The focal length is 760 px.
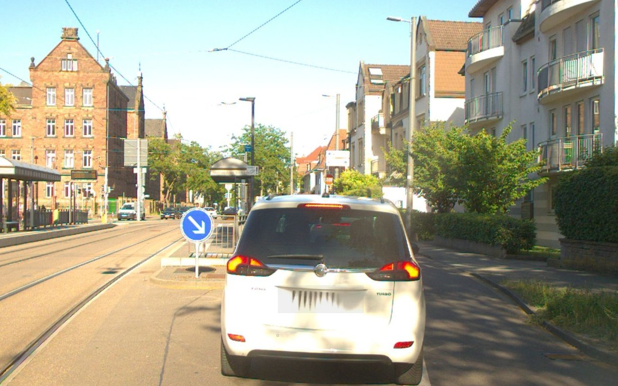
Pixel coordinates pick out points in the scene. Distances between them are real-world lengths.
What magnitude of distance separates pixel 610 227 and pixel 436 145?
17.6 m

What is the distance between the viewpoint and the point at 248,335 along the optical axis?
650cm

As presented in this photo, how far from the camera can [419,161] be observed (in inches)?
1383

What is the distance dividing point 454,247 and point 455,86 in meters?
23.9

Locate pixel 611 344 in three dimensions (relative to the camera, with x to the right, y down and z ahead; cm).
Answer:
(345, 165, 878)

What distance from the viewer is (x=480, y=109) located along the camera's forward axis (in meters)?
39.1

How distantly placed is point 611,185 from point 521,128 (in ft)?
60.8

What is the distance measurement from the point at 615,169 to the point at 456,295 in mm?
5433

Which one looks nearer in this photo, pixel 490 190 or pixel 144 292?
pixel 144 292

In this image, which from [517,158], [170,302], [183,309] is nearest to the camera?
[183,309]

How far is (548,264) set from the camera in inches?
779

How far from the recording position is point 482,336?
9.68 metres

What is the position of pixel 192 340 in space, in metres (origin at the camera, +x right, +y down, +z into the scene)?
(-1.33, 1.60, 8.64)

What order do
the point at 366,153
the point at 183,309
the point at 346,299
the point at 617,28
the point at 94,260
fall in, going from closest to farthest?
the point at 346,299
the point at 183,309
the point at 94,260
the point at 617,28
the point at 366,153

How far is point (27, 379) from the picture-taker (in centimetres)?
675

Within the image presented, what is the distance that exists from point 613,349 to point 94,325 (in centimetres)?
628

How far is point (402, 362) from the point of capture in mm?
6546

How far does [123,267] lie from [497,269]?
9440mm

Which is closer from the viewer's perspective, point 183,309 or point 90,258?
point 183,309

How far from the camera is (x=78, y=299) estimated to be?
12431 mm

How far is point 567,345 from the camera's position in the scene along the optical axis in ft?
30.6

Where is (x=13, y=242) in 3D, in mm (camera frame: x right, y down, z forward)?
(-11035, 1784, 28240)

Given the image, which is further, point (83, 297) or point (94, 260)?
point (94, 260)
